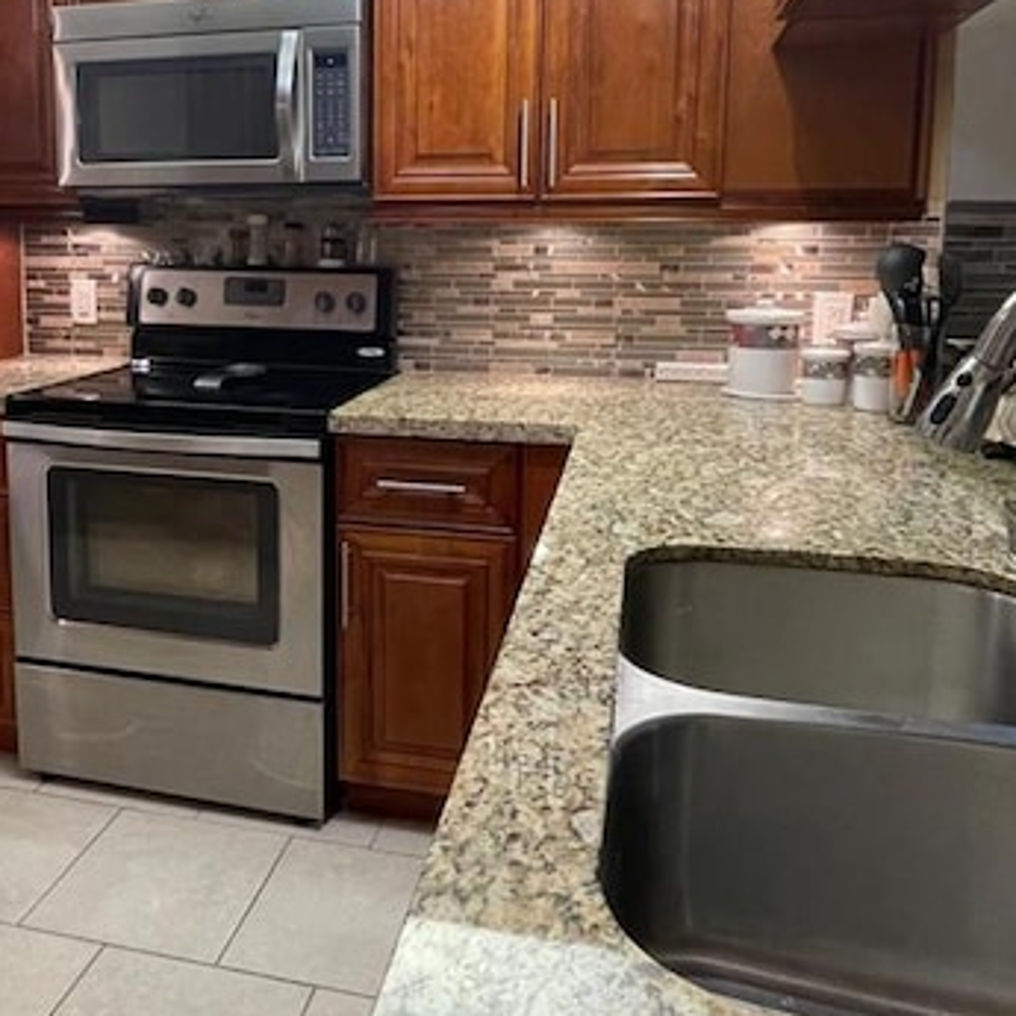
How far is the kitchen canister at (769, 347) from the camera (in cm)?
241.8
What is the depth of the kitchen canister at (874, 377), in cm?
227.0
